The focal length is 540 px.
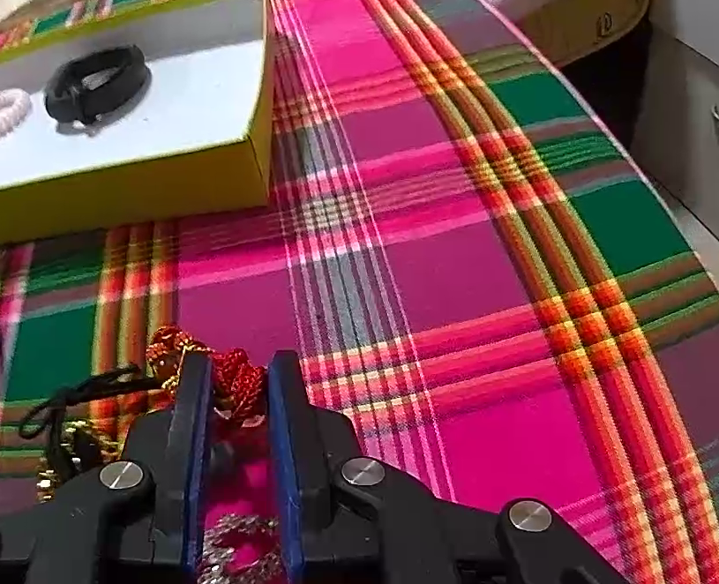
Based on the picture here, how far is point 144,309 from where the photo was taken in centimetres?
17.7

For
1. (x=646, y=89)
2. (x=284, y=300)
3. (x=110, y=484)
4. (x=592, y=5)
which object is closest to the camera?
(x=110, y=484)

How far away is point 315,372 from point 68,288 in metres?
0.103

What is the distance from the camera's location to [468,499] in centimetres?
13.3

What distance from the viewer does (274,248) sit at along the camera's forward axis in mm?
189

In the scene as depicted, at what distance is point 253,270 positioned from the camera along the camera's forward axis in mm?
183

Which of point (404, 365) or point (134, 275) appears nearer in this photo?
point (404, 365)

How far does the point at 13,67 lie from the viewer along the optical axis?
27.3 cm

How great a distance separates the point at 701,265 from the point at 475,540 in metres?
0.146

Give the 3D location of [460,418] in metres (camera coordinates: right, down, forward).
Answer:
(0.029, 0.035, 0.147)

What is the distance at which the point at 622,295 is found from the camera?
0.163 metres

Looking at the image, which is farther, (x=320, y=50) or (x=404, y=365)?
(x=320, y=50)

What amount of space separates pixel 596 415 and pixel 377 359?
67mm

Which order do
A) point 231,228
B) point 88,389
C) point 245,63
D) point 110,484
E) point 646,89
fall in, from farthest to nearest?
point 646,89 > point 245,63 > point 231,228 > point 88,389 > point 110,484

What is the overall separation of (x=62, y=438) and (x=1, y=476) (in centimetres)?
3.4

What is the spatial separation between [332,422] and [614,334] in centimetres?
10.6

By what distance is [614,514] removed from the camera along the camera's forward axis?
0.125m

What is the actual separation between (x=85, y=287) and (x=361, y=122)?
0.433 feet

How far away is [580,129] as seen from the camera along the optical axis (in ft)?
0.682

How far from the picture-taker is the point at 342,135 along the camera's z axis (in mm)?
220

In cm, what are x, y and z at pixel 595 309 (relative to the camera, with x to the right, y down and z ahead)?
(7.6, 0.7, 16.1)

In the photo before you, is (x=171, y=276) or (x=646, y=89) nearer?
(x=171, y=276)

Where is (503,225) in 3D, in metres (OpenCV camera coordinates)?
(0.051, -0.022, 0.184)
